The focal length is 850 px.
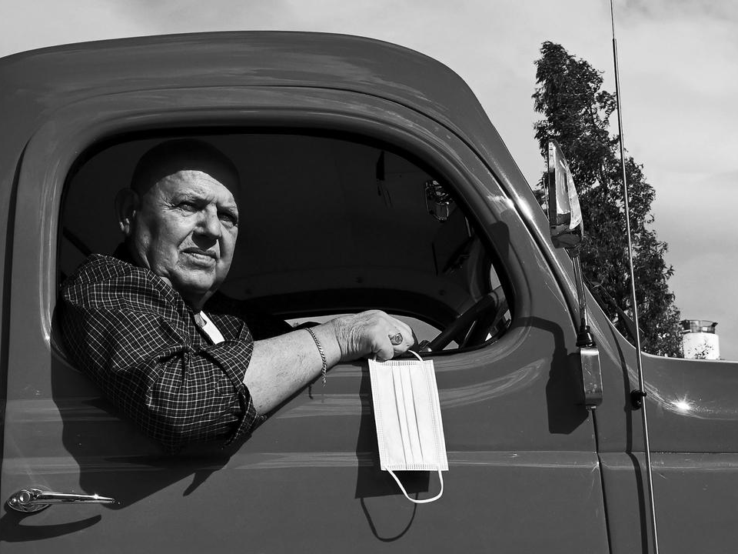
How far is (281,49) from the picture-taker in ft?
6.17

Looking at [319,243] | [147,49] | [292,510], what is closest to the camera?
[292,510]

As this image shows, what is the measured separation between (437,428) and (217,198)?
0.80 meters

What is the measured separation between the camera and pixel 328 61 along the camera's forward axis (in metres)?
1.87

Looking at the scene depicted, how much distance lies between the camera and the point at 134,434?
1.61m

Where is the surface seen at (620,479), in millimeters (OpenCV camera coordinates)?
(489, 394, 1679)

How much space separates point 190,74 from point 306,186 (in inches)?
33.0

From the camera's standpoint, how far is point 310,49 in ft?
6.18

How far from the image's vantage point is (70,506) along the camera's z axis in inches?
60.4

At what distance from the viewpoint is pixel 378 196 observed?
267 centimetres

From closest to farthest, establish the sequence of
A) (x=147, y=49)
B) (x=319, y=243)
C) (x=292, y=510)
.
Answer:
(x=292, y=510) → (x=147, y=49) → (x=319, y=243)

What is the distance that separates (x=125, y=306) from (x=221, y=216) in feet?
1.47

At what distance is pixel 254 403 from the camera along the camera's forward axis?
5.35 ft

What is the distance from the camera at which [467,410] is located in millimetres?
1702

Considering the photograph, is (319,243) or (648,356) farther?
(319,243)

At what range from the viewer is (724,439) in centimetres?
177

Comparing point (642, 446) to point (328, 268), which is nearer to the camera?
point (642, 446)

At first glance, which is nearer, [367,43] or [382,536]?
[382,536]

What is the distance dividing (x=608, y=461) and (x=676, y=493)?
140mm

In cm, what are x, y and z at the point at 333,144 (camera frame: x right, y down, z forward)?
(-9, -35, 222)

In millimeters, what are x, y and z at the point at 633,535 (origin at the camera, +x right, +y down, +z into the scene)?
(504, 493, 1646)

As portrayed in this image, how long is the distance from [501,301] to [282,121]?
2.11 feet

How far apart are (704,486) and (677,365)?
258 mm
